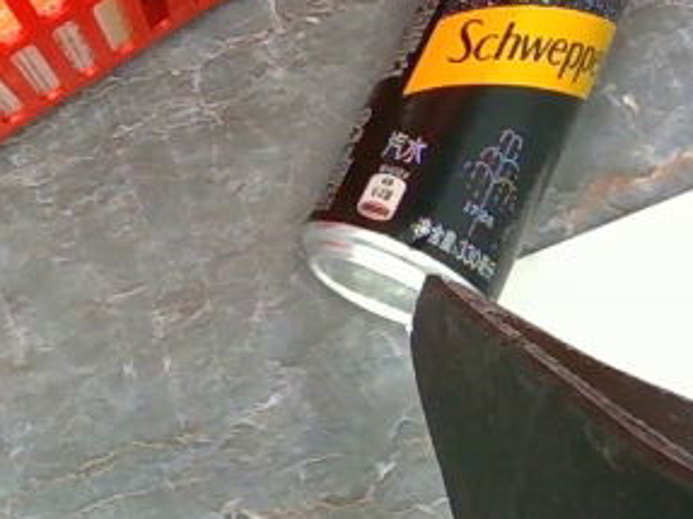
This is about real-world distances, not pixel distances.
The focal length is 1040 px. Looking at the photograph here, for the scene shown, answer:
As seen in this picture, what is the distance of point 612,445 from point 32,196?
0.911ft

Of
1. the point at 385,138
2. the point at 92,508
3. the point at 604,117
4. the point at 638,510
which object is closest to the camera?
the point at 638,510

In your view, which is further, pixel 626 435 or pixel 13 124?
pixel 13 124

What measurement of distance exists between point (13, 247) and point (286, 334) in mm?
95

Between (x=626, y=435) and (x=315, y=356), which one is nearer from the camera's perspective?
(x=626, y=435)

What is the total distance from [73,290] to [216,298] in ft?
0.154

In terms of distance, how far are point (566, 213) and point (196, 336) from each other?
0.121 meters

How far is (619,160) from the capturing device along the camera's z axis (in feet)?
1.141

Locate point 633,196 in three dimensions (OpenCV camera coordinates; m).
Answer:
(0.086, -0.020, 0.344)

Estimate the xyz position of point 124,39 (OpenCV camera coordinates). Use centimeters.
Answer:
(-7.2, -7.1, 32.7)

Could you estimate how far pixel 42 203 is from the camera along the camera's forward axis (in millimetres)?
340

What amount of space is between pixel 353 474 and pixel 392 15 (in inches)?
6.03

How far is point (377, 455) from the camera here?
12.60 inches

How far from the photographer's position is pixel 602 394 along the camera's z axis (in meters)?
0.108

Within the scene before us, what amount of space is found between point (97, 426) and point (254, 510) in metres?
0.054

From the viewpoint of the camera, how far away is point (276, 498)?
316 millimetres

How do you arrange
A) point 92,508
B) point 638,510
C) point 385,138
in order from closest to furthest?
point 638,510 < point 385,138 < point 92,508

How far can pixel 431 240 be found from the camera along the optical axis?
0.921 feet

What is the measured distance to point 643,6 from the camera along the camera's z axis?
36.4 centimetres

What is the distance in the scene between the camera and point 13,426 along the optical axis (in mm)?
319

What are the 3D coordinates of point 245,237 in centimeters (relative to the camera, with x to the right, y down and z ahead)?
(-3.4, -0.7, 33.8)

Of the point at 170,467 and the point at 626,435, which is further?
the point at 170,467

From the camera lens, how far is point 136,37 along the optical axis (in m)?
0.332
